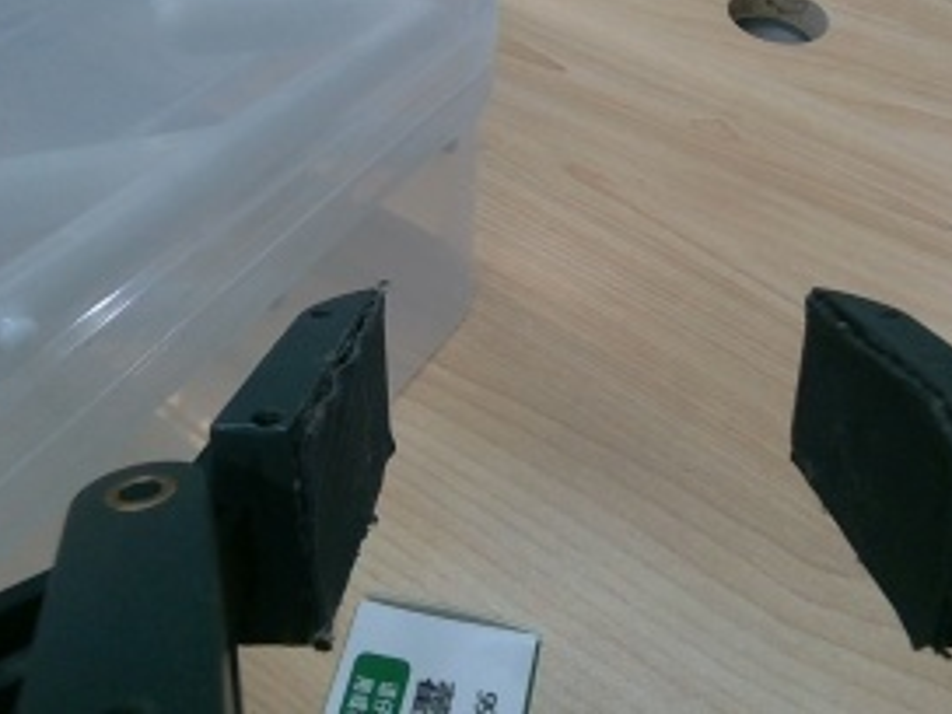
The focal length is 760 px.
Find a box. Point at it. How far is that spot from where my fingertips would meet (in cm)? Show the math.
Where the fingertips would meet: at (587, 338), depth ~ 11.2 cm
Box: at (432, 659), depth ~ 10.5 cm
Forward = object depth - fingertip depth = 10.5 - 11.2 = -0.7 cm
Right of the fingertips ~ -2.2 cm
Down from the fingertips ~ 4.4 cm
Total distance = sqrt(forward**2 + right**2 + down**2) = sqrt((-0.7)**2 + (-2.2)**2 + 4.4**2) = 5.0 cm
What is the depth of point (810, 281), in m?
0.274
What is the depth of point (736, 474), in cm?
22.7
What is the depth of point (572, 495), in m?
0.221
